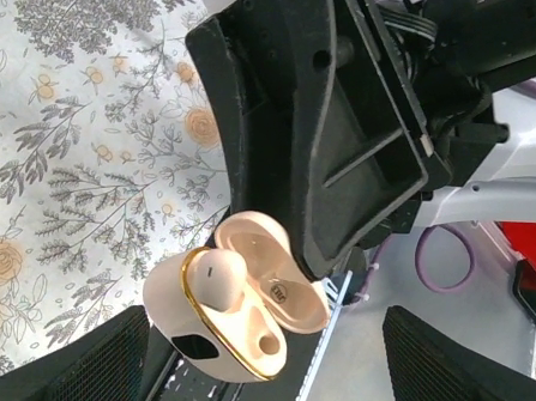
Set the gripper width for the earbud at (218,274): how wide is it?
=> 0.017 m
How far does the camera sit from the beige charging case at (233,344)?
=> 0.165 m
If you measured straight from the beige charging case at (233,344) to the earbud at (218,274) with a ruler, what would you get?
=> 0.029 m
What is the distance between the camera and the earbud at (218,274)?
=> 0.149 m
